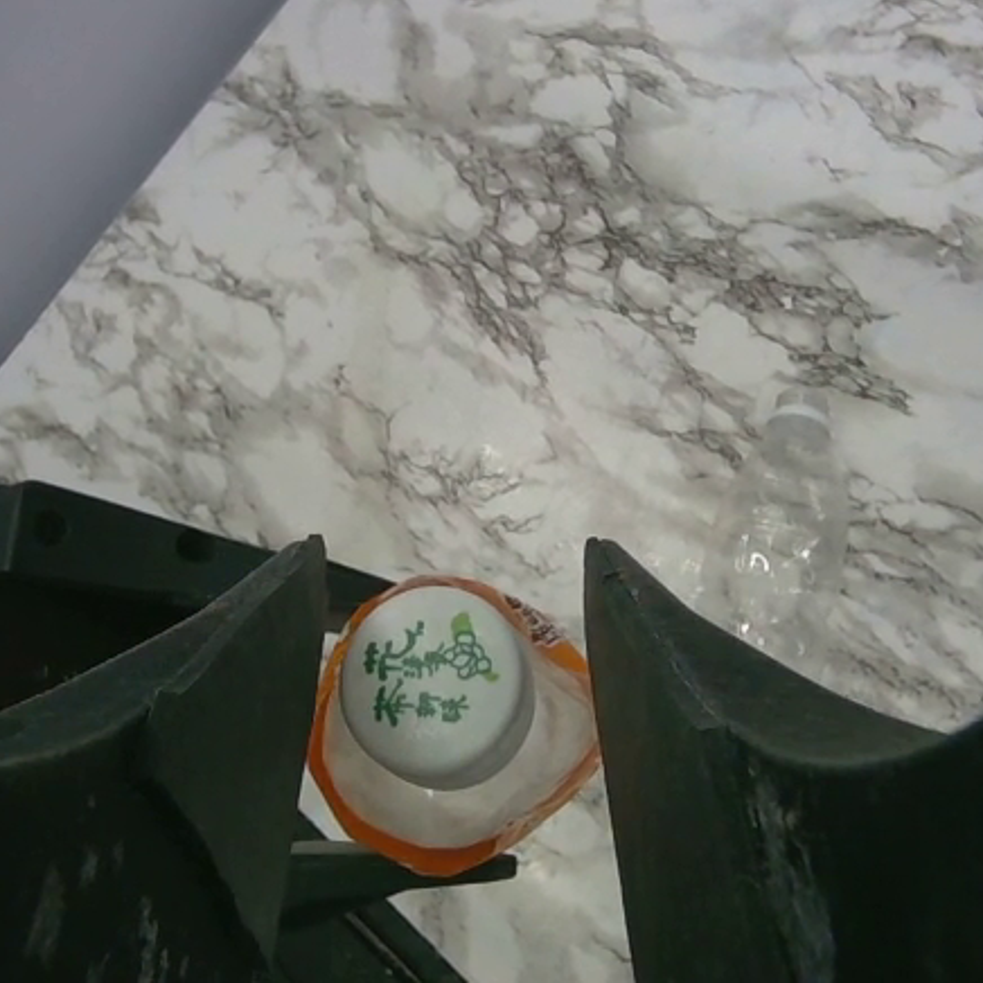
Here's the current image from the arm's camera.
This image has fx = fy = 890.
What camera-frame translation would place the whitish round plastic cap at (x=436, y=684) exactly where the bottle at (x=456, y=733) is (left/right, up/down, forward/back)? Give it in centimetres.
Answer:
right by 0.3, then down by 0.6, then back by 0.3
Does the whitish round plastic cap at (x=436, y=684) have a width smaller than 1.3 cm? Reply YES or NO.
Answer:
NO
